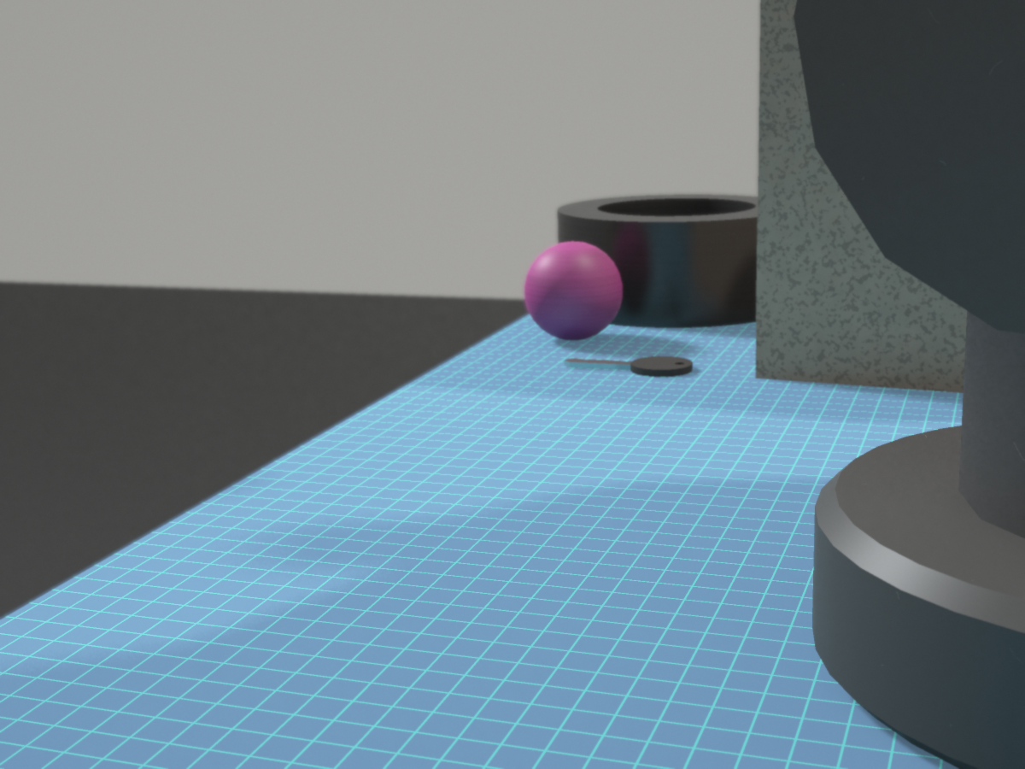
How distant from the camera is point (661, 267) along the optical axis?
63.4 cm

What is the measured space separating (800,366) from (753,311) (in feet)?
0.38

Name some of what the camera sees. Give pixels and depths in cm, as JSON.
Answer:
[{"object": "key", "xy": [640, 366], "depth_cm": 55.4}]

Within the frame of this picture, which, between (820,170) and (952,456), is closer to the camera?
(952,456)

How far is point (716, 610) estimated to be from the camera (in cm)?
32.4

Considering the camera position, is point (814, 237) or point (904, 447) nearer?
point (904, 447)

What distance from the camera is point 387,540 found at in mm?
376

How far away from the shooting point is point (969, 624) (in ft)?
0.79

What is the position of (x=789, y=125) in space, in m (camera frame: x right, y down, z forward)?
(0.101, -0.094, 0.515)

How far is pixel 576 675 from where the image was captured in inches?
11.53

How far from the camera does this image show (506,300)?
5515mm

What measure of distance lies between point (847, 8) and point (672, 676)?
135 millimetres

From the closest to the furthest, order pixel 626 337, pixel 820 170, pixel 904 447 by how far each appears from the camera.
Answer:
pixel 904 447 < pixel 820 170 < pixel 626 337

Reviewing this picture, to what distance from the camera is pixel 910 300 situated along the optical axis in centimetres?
51.1

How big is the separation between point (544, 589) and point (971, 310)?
5.34 inches

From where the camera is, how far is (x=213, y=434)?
3.71m

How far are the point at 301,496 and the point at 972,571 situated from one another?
0.719ft

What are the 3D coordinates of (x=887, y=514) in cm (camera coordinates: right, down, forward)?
(7.4, 2.6, 27.9)
